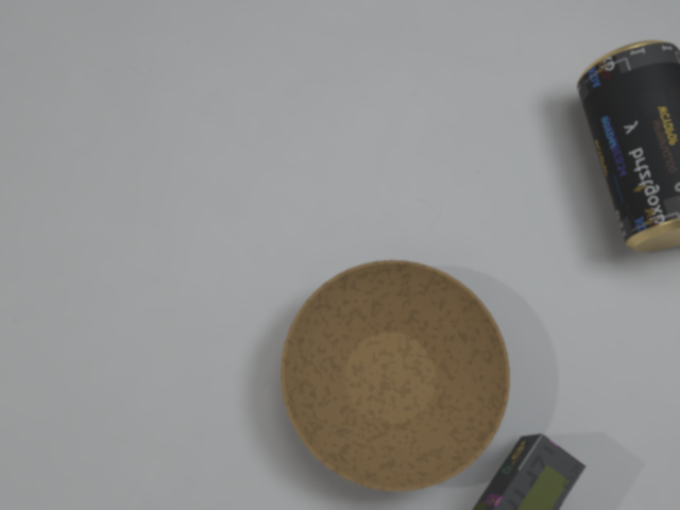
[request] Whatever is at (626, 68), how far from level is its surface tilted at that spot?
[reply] 29 degrees
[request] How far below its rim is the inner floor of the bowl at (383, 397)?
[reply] 0.033 m
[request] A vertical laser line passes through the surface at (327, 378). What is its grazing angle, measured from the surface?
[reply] 51 degrees
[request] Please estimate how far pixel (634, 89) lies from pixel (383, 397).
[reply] 0.246 m
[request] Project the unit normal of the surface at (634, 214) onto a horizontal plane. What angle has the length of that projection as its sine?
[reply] 70 degrees
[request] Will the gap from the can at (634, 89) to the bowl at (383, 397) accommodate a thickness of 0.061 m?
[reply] yes
